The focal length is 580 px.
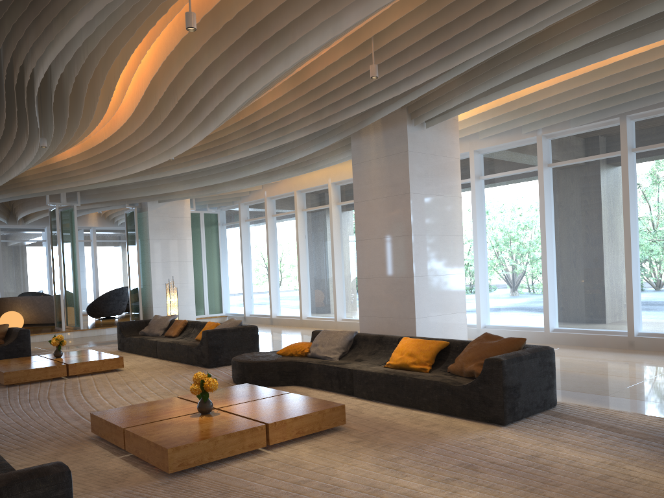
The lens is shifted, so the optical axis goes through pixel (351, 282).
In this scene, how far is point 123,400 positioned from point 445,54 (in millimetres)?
5231

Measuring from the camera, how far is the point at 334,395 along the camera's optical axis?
6320mm

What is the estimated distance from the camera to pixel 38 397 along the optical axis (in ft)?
23.1

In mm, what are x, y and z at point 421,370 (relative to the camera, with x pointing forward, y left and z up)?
(5904, -718, -907)

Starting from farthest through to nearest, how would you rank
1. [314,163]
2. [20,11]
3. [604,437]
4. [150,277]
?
[150,277] > [314,163] > [20,11] > [604,437]

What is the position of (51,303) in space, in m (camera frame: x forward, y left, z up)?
(16.36, 8.55, -0.60)

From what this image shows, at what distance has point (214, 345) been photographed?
8635 mm

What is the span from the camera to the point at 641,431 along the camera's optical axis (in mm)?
4506

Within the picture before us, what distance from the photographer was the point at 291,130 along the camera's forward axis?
8.97m

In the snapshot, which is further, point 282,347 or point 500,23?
point 282,347

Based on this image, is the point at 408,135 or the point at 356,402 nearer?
the point at 356,402

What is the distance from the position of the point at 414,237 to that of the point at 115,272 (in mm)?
17351

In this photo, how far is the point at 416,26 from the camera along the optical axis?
237 inches

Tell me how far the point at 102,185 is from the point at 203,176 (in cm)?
219

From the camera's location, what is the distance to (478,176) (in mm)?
10701

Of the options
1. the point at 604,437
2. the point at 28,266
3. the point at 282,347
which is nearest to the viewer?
the point at 604,437

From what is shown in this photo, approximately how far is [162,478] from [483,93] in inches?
240

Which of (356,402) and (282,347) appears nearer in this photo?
(356,402)

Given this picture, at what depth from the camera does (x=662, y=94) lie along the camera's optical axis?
7.87m

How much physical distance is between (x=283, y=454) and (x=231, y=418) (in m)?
0.59

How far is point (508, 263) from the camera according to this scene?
10419mm

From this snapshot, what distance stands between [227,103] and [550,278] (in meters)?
5.89

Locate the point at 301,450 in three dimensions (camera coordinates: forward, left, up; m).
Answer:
(4.42, 0.38, -1.30)
